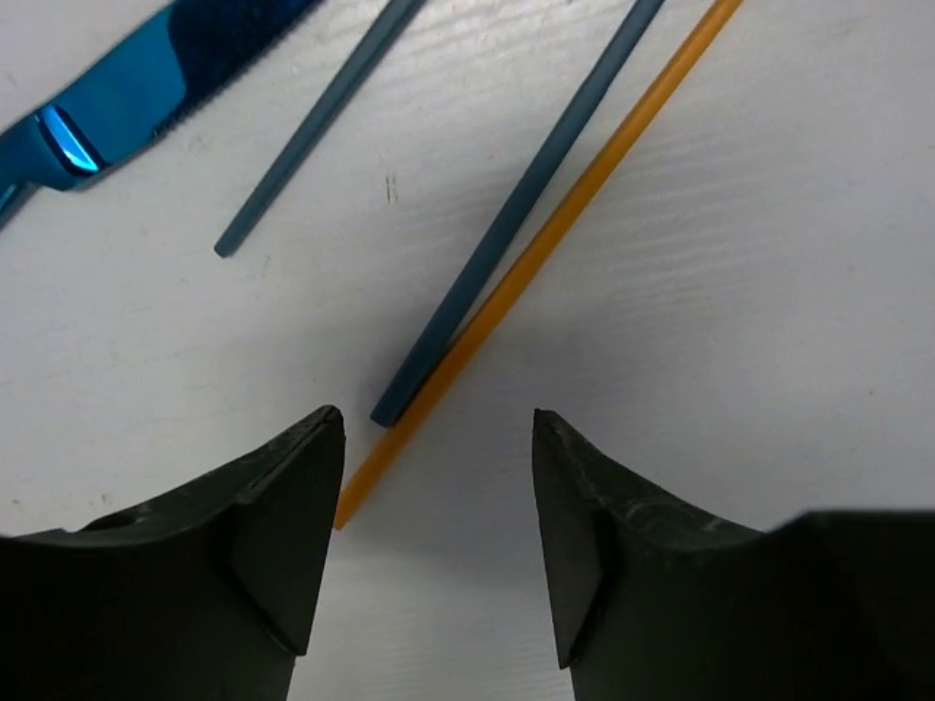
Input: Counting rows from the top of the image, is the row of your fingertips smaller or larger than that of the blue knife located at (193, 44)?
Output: larger
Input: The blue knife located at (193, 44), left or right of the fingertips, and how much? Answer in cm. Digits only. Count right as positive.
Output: -5.6
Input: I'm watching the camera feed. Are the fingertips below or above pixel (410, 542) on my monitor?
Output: above
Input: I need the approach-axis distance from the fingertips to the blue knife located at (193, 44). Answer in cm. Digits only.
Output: 5.7
